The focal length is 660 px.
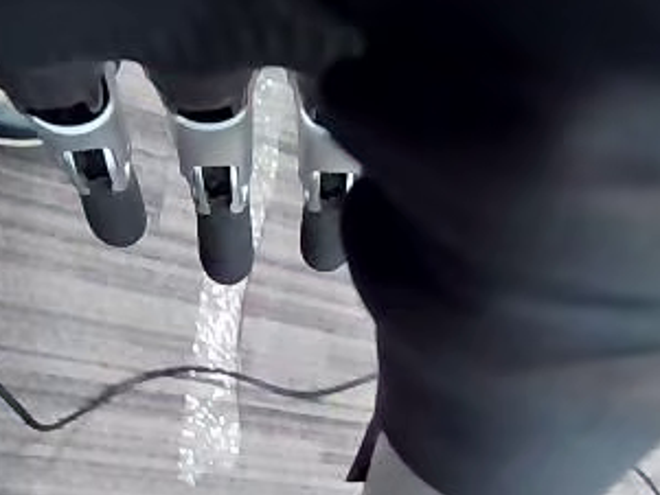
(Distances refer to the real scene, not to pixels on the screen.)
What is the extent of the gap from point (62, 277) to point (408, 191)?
23.85 inches

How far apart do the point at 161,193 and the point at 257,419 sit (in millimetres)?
249

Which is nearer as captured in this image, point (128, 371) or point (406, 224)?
point (406, 224)

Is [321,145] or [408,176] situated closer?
[408,176]

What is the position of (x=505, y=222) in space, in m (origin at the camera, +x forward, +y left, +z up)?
(0.067, -0.017, 0.002)

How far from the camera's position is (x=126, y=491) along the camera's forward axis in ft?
1.896

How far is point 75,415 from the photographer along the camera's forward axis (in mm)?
574

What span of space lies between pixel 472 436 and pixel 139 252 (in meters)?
0.602

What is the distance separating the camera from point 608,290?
2.76 inches

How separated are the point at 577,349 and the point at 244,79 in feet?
0.297

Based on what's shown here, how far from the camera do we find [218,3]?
8.2 cm

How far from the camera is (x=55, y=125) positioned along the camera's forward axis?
13.6 centimetres

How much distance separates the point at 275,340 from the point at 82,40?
2.031ft

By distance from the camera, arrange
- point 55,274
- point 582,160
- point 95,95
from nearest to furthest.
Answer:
1. point 582,160
2. point 95,95
3. point 55,274

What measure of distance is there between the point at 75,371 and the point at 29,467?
95mm

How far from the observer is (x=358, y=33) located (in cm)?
7.3

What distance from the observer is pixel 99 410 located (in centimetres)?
58.5

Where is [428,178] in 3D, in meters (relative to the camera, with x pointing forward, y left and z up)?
(0.070, -0.010, 0.007)

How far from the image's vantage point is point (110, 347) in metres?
0.616

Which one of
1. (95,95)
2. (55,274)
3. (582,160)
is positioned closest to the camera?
(582,160)

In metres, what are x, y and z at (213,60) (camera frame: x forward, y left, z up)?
(0.095, 0.016, 0.025)

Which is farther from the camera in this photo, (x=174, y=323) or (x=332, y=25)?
(x=174, y=323)

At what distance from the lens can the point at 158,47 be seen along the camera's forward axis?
0.093 meters
